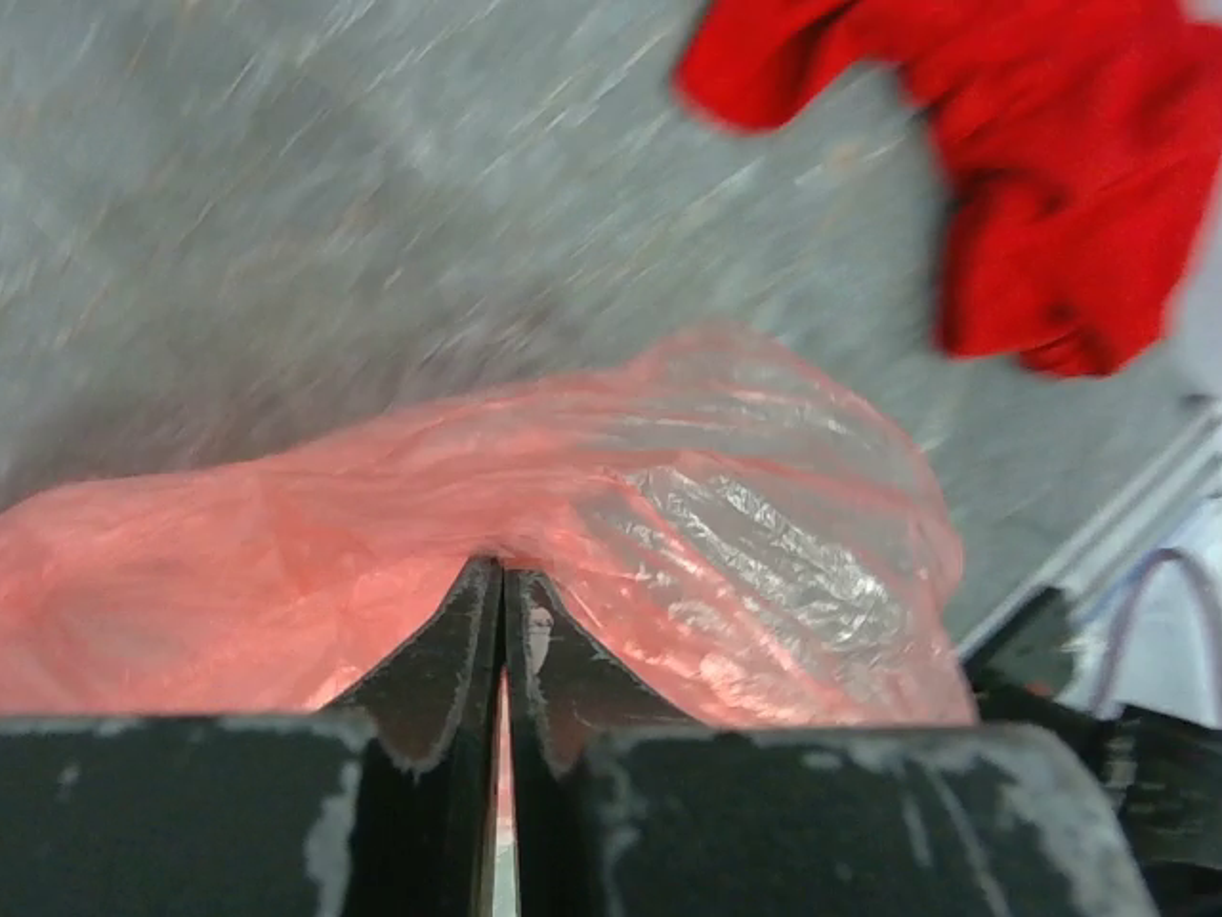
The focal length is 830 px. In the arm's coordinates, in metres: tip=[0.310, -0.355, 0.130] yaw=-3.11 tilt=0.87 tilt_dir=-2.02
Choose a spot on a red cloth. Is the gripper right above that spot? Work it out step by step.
Red cloth: at (1075, 90)
Going straight down, the gripper lands at: (327, 479)
Gap right in the picture ≈ 0.338 m
Gap up in the picture ≈ 0.150 m
Picture right, in the arm's axes = (cos(yaw), sin(yaw)) = (cos(-3.11), sin(-3.11)) = (-1.000, -0.032)
Picture up, in the arm's axes = (-sin(yaw), cos(yaw)) = (0.032, -1.000)
Move = gap right × picture right + gap up × picture up = 0.338 × (-1.000, -0.032) + 0.150 × (0.032, -1.000) = (-0.333, -0.161) m
New position = tip + move = (0.310, -0.355) + (-0.333, -0.161) = (-0.023, -0.516) m
Length of the move = √((-0.333)² + (-0.161)²) = 0.370 m
Lined up (within 0.02 m)? 0.370 ≥ 0.02, so no
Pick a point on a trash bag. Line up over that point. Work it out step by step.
Trash bag: at (688, 478)
Going straight down, the gripper lands at: (327, 479)
Gap right in the picture ≈ 0.140 m
Gap up in the picture ≈ -0.011 m
Picture right, in the arm's axes = (cos(yaw), sin(yaw)) = (cos(-3.11), sin(-3.11)) = (-1.000, -0.032)
Picture up, in the arm's axes = (-sin(yaw), cos(yaw)) = (0.032, -1.000)
Move = gap right × picture right + gap up × picture up = 0.140 × (-1.000, -0.032) + (-0.011) × (0.032, -1.000) = (-0.140, 0.007) m
New position = tip + move = (0.310, -0.355) + (-0.140, 0.007) = (0.170, -0.348) m
Length of the move = √((-0.140)² + 0.007²) = 0.140 m
Lined up to begin with (within 0.02 m)? 0.140 ≥ 0.02, so no
